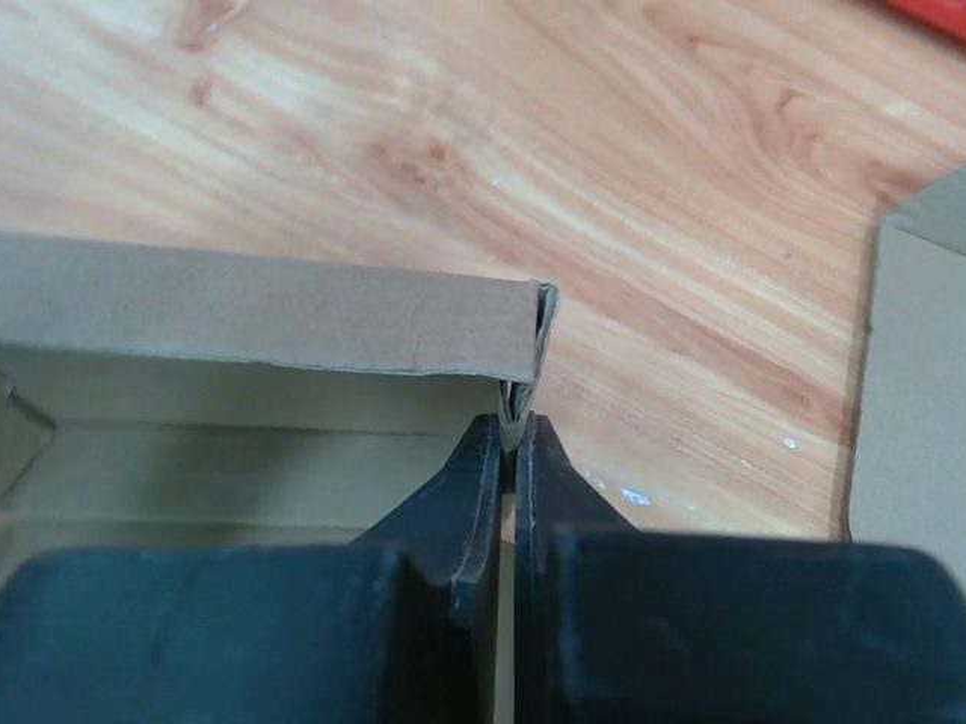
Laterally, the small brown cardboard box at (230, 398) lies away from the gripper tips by 6.8 cm left.
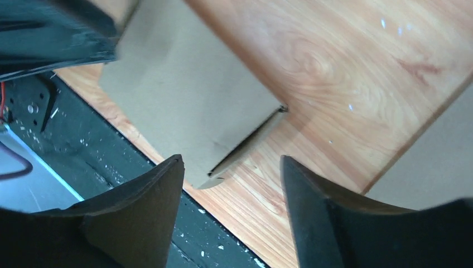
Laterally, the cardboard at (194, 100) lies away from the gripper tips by 2.4 cm left.
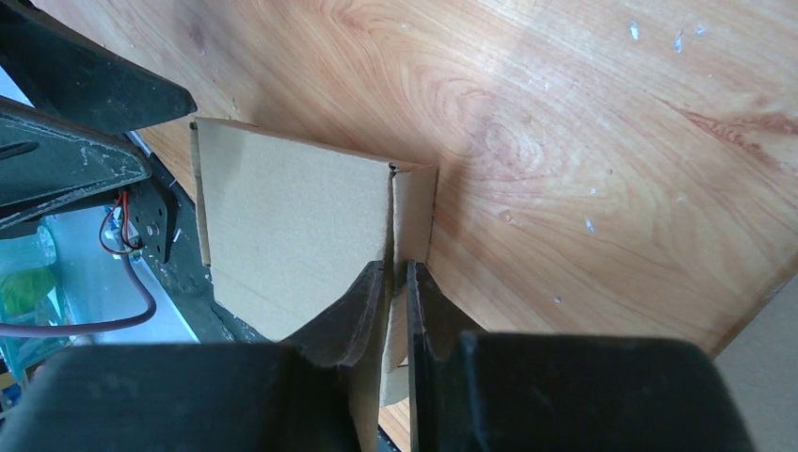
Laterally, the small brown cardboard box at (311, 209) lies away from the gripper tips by 2.8 cm left.
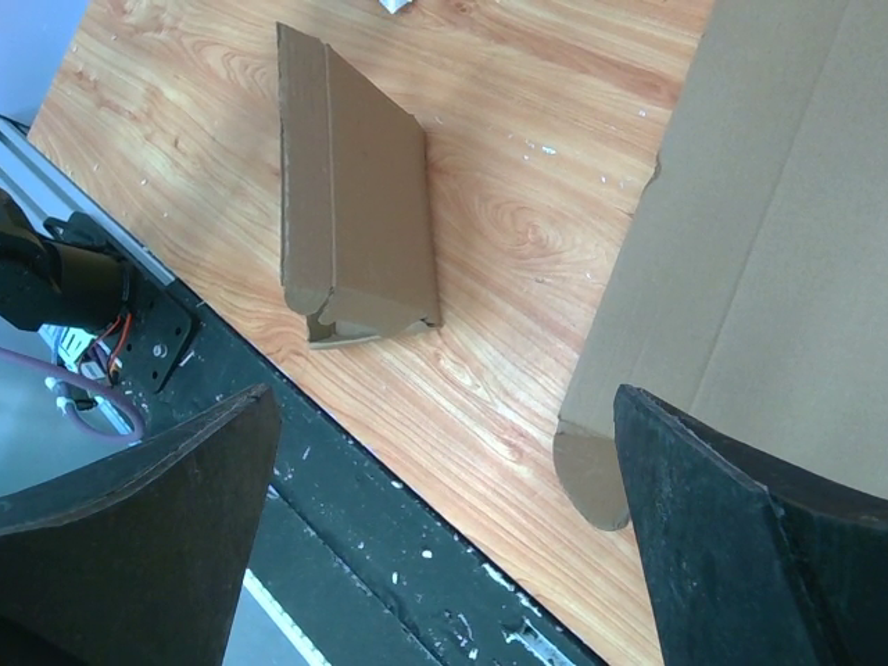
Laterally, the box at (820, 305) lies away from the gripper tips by 17.9 cm right.
